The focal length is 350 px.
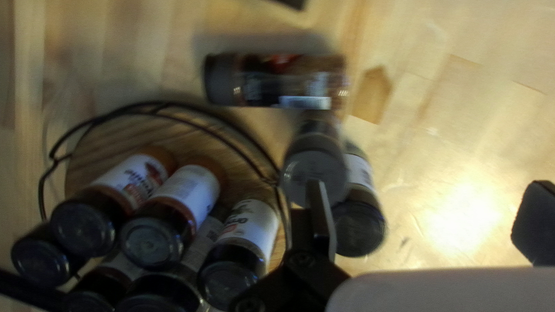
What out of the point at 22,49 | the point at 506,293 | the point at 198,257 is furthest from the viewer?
the point at 22,49

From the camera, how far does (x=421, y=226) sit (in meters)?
0.338

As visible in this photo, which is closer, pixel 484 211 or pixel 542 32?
pixel 542 32

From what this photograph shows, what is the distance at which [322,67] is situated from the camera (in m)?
0.262

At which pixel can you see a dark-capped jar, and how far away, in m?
[313,169], 0.212 m

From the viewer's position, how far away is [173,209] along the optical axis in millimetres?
232

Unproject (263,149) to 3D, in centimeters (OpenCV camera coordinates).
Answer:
(-1.3, -0.6, 33.0)

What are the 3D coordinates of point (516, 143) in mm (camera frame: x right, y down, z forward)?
(206, -10, 300)

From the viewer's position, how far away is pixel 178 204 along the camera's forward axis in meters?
0.238

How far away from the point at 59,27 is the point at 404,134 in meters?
0.323

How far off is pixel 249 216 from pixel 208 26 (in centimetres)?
16.4

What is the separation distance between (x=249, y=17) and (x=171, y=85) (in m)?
0.095

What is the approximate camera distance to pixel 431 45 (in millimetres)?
283

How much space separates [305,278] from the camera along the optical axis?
0.318 ft

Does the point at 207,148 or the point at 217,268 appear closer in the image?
the point at 217,268

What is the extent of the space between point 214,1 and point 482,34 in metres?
0.215

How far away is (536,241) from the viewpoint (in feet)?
0.447

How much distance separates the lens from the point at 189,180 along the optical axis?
27.0 centimetres

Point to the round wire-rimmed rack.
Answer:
(121, 133)
